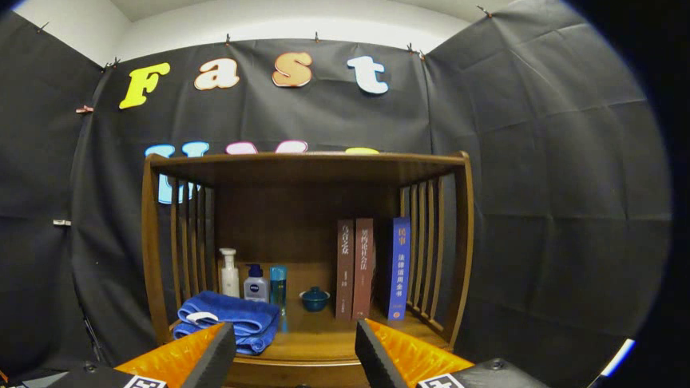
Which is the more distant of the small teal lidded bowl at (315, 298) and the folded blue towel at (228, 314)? The small teal lidded bowl.
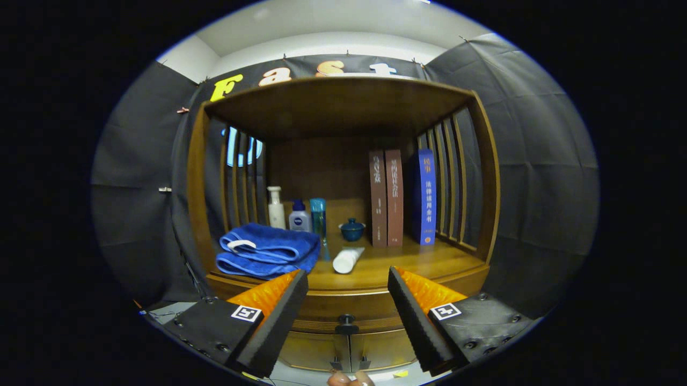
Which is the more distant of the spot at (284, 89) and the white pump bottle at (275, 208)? The white pump bottle at (275, 208).
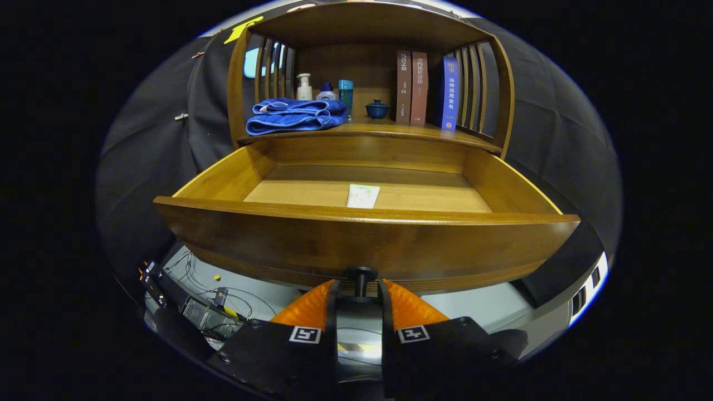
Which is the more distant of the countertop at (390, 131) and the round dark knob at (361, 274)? The countertop.
